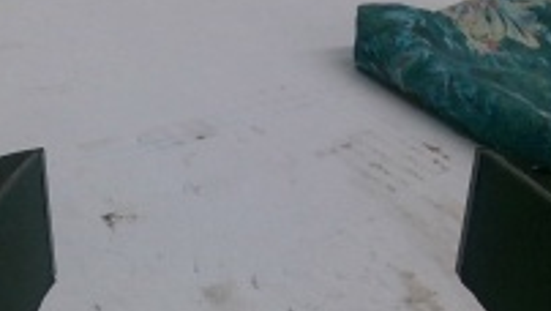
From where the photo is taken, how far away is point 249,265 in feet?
0.70

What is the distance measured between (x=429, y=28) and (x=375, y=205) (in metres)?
0.18

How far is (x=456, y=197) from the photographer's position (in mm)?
287

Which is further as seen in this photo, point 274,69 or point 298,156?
point 274,69

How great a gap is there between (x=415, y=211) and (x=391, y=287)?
57 mm

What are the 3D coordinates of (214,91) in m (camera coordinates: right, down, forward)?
(-0.034, -0.035, 0.323)

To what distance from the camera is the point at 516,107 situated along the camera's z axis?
1.070 feet

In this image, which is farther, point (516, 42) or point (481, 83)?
point (516, 42)

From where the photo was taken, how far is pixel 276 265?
0.22 metres

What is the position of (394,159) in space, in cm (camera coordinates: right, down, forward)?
(5.8, 0.2, 30.6)

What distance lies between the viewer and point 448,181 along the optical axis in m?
0.30

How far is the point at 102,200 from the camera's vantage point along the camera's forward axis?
0.22m

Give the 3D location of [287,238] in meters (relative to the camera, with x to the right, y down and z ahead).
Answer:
(0.004, 0.032, 0.231)

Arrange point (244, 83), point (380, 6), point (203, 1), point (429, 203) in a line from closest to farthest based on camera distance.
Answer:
1. point (429, 203)
2. point (244, 83)
3. point (380, 6)
4. point (203, 1)

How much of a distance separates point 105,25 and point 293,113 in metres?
0.14

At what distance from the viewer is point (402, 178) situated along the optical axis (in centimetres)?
29.0

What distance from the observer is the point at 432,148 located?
0.33 m

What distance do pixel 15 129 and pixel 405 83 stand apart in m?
0.23

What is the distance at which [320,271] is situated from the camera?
0.722 ft

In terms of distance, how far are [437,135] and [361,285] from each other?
0.14 m

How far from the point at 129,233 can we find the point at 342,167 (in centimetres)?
11.5

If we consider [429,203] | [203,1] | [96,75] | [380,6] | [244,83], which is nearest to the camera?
[429,203]
